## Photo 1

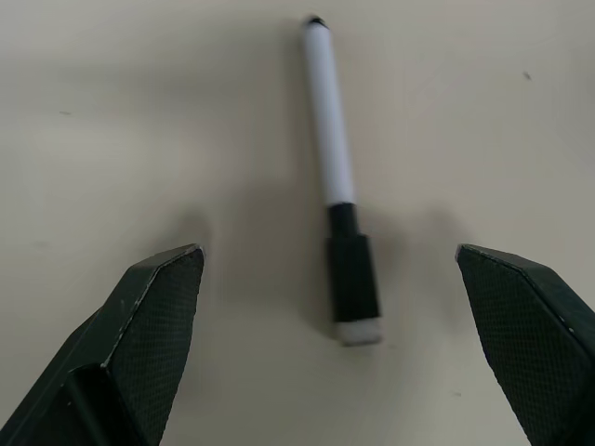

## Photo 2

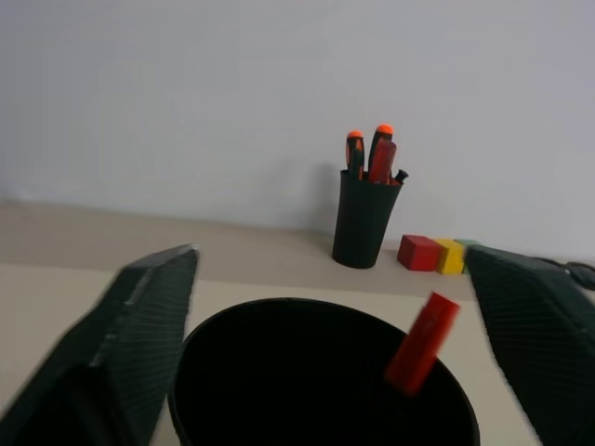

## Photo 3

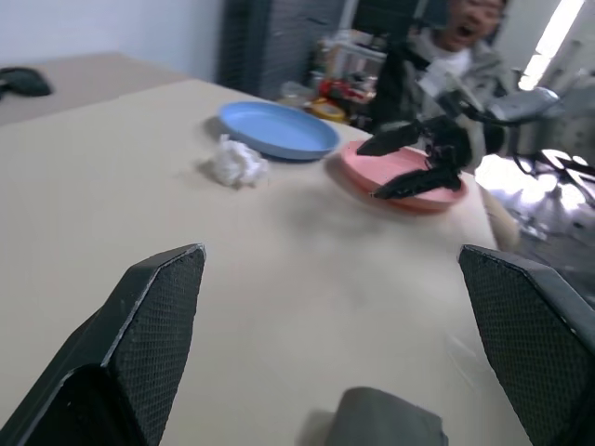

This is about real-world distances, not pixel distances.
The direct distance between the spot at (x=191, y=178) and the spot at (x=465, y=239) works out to 0.329 m.
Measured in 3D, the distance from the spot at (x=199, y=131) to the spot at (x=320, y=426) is 0.424 m.
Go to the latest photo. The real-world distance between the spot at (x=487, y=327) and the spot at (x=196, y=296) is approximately 0.072 m.
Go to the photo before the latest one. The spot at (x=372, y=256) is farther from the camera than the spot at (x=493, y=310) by 0.410 m.
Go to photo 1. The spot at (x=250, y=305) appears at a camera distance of 0.106 m.
